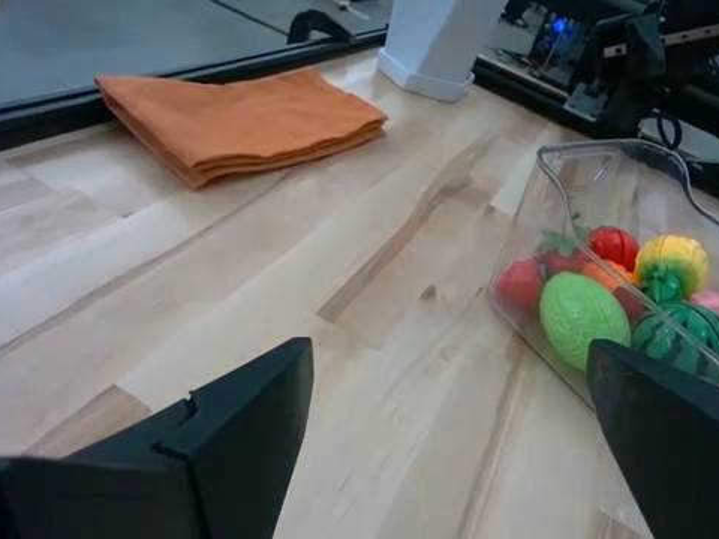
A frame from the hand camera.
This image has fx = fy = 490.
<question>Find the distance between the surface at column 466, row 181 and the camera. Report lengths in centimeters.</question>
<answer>38.6cm</answer>
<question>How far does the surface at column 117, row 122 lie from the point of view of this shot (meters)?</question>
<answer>0.355m</answer>
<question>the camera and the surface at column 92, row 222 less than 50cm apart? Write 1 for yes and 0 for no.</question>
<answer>1</answer>
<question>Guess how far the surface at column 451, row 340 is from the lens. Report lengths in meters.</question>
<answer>0.264m</answer>
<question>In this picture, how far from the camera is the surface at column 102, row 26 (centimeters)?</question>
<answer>247.7cm</answer>
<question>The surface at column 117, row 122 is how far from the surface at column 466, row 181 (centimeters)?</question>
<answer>25.8cm</answer>
